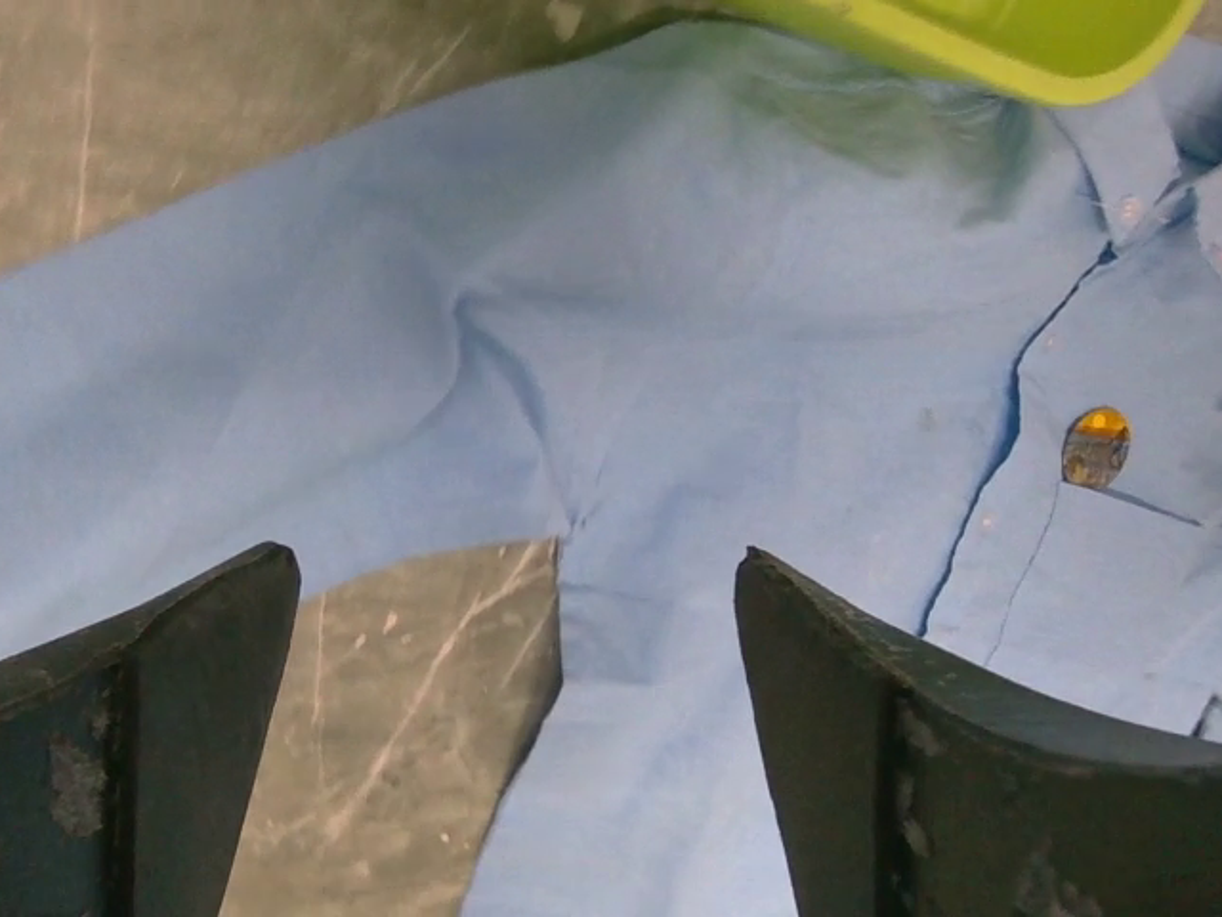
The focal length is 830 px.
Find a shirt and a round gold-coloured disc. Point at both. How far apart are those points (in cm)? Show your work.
Shirt: pixel (707, 297), depth ~ 29.7 cm
Round gold-coloured disc: pixel (1102, 434), depth ~ 41.9 cm
Difference in the image plane ~ 23.2 cm
Depth difference = 41.9 - 29.7 = 12.2 cm
Straight-line distance = sqrt(difference in the image plane**2 + depth difference**2) = sqrt(23.2**2 + 12.2**2) = 26.2 cm
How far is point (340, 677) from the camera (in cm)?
30.7
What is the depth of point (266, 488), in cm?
26.9
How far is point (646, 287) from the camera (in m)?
0.29
